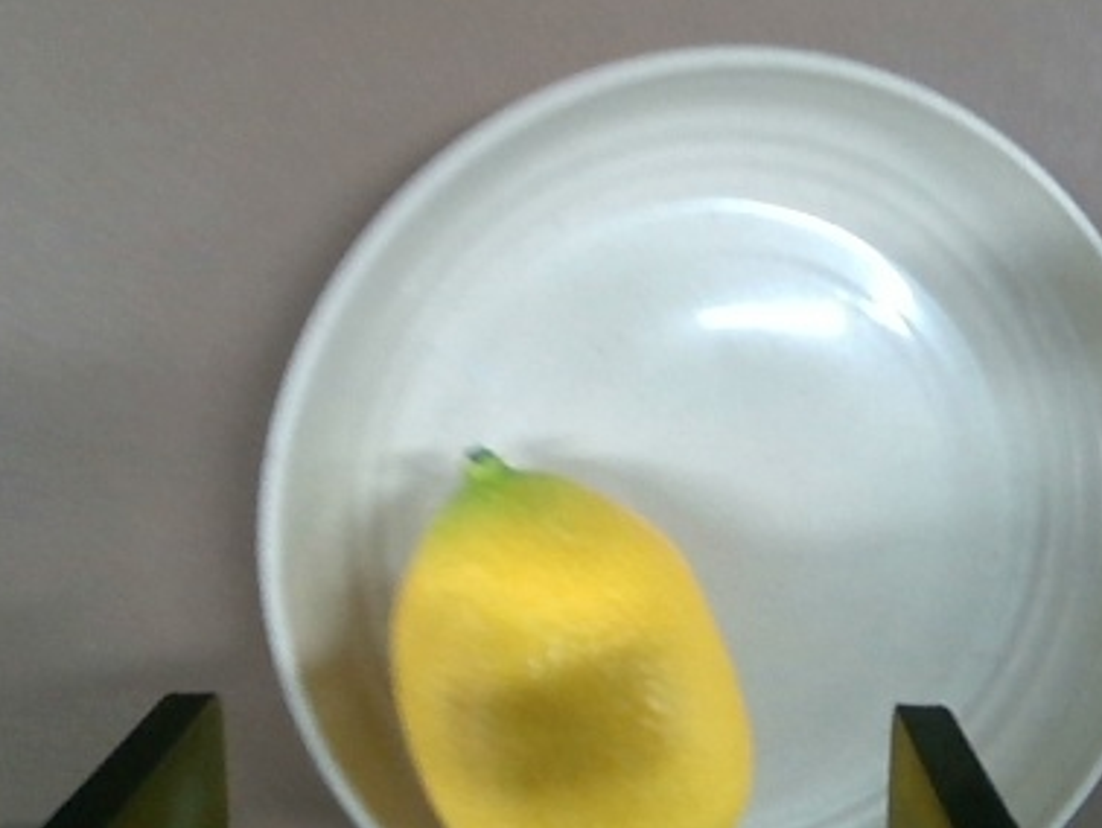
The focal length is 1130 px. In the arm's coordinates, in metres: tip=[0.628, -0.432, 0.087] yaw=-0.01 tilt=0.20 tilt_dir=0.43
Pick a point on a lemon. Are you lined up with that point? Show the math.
Lemon: at (567, 680)
Where the gripper would land: (536, 687)
Offset right in the image ≈ 0.005 m
Offset up in the image ≈ 0.001 m
Image right, in the arm's axes = (cos(yaw), sin(yaw)) = (cos(-0.01), sin(-0.01)) = (1.000, -0.010)
Image up, in the arm's axes = (-sin(yaw), cos(yaw)) = (0.010, 1.000)
Move = offset right × image right + offset up × image up = 0.005 × (1.000, -0.010) + 0.001 × (0.010, 1.000) = (0.005, 0.001) m
Goal = tip + move = (0.628, -0.432) + (0.005, 0.001) = (0.633, -0.431) m
Distance to move = √(0.005² + 0.001²) = 0.005 m
Lined up (within 0.02 m)? 0.005 < 0.02, so yes
